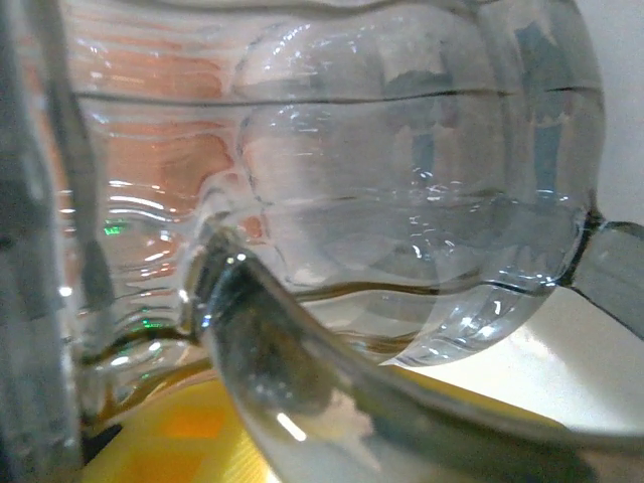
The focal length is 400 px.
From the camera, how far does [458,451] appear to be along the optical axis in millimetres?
57

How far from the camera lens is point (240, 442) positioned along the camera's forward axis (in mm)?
60

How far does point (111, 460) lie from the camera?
0.054 m

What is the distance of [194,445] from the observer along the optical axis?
6.0 centimetres

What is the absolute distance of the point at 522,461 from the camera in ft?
0.188

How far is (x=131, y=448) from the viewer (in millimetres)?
58
